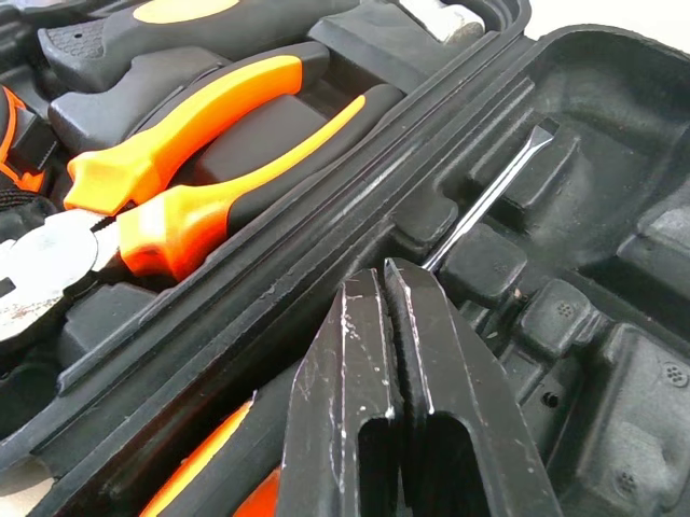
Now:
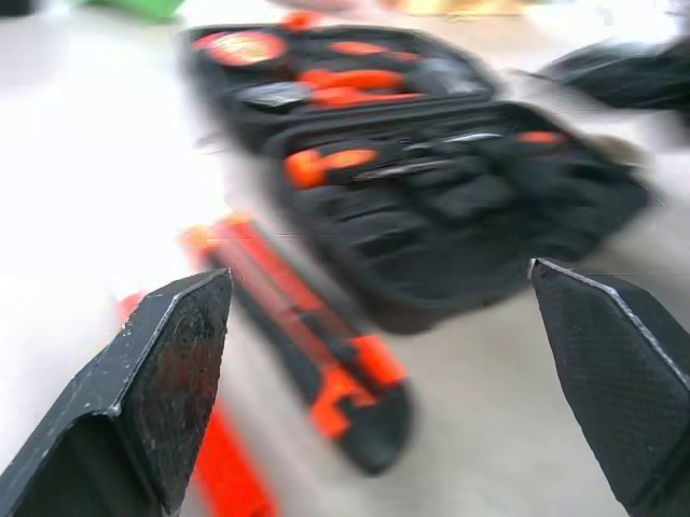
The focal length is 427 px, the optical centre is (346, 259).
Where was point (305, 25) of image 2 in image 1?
out of view
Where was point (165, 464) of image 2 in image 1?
on the gripper
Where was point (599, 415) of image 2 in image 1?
on the gripper
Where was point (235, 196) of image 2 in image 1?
out of view
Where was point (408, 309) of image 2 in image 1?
out of view
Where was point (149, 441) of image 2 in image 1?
on the gripper
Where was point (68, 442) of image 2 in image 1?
on the gripper
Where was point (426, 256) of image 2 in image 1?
out of view
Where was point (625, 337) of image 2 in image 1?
on the gripper
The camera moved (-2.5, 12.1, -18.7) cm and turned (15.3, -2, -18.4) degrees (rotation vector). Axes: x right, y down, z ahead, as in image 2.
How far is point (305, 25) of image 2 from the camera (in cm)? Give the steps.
In image 1: out of view, so can't triangulate
Depth ≈ 36.8 cm
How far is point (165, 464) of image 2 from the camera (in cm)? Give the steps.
In image 1: it moves with the camera, so can't triangulate
Depth ≈ 6.4 cm
